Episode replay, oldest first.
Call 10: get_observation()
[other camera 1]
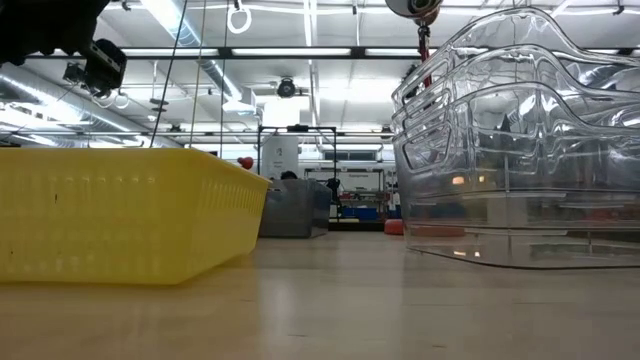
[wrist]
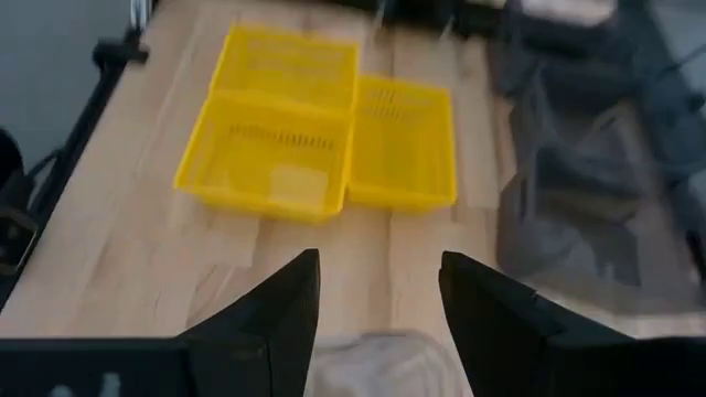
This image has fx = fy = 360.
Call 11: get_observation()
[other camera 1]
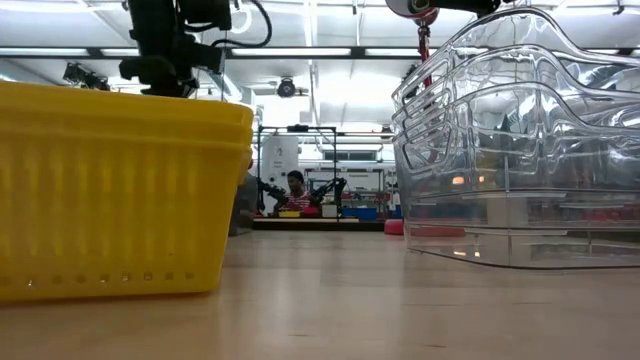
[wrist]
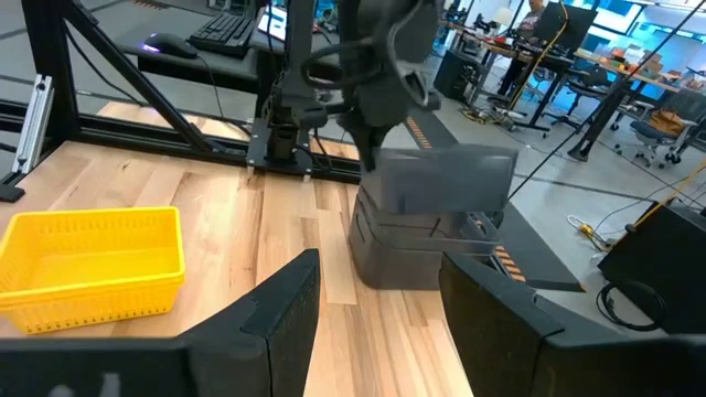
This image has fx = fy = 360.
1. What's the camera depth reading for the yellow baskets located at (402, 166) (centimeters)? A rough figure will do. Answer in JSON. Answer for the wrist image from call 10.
{"answer_cm": 43}
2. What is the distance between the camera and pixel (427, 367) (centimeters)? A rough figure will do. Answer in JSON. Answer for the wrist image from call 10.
{"answer_cm": 33}
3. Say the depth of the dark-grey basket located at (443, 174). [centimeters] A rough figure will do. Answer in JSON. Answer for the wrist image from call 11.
{"answer_cm": 44}
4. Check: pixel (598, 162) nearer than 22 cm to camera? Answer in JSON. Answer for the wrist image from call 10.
{"answer": false}
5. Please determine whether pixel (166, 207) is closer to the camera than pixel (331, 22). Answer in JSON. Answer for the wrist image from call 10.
{"answer": true}
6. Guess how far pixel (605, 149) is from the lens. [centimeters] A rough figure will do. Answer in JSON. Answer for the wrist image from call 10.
{"answer_cm": 51}
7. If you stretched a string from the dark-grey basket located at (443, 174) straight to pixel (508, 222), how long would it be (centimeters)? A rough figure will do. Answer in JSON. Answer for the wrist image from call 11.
{"answer_cm": 230}
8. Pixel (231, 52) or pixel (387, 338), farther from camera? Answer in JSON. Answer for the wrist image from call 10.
{"answer": "pixel (231, 52)"}
